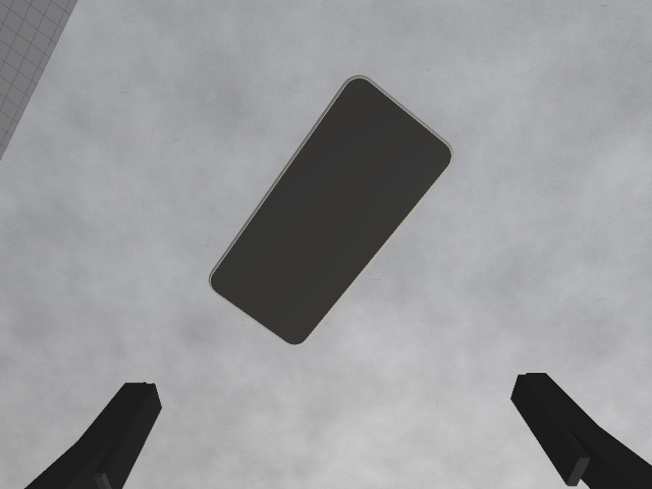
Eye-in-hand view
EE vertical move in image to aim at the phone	up
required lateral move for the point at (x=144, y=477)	left
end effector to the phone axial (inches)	4
